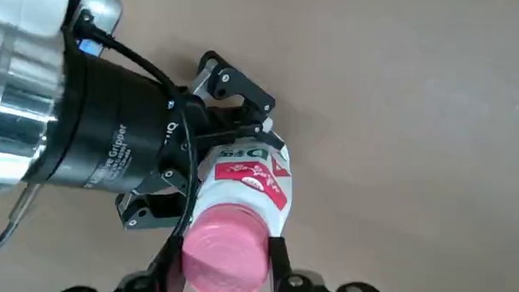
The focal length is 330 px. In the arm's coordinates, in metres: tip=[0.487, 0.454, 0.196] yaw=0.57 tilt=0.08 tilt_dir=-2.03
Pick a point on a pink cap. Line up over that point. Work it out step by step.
Pink cap: pixel (224, 264)
Spot straight below the gripper: (228, 250)
Offset right in the image ≈ 0.000 m
Offset up in the image ≈ 0.002 m
Image right, in the arm's axes = (cos(yaw), sin(yaw)) = (cos(0.57), sin(0.57)) = (0.842, 0.540)
Image up, in the arm's axes = (-sin(yaw), cos(yaw)) = (-0.540, 0.842)
Move = offset right × image right + offset up × image up = 0.000 × (0.842, 0.540) + 0.002 × (-0.540, 0.842) = (-0.001, 0.002) m
Target = tip + move = (0.487, 0.454) + (-0.001, 0.002) = (0.486, 0.456) m
Distance to move = √((-0.001)² + 0.002²) = 0.002 m
Lined up before the move (within 0.02 m)? 0.002 < 0.02, so yes
